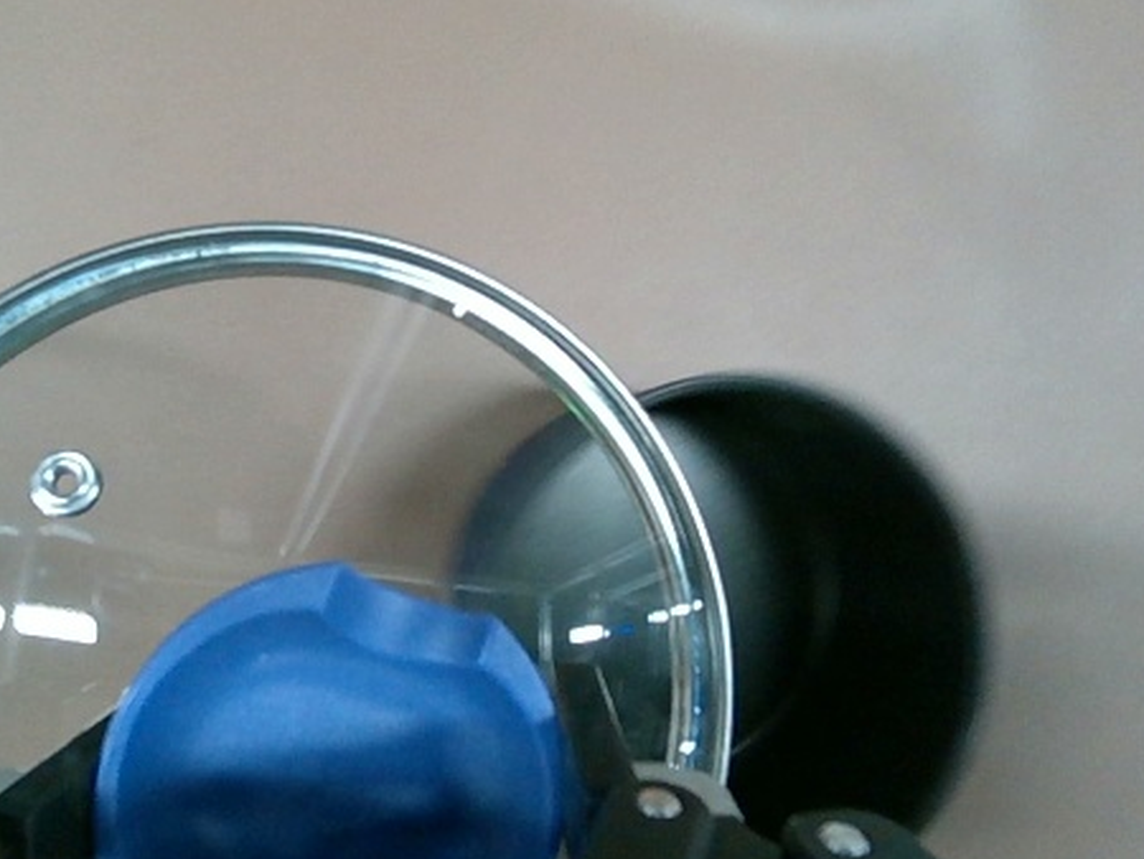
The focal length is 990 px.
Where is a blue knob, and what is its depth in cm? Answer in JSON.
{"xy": [336, 791], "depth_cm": 12.2}
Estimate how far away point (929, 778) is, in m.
0.330
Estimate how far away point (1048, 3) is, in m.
0.424
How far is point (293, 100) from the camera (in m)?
0.368
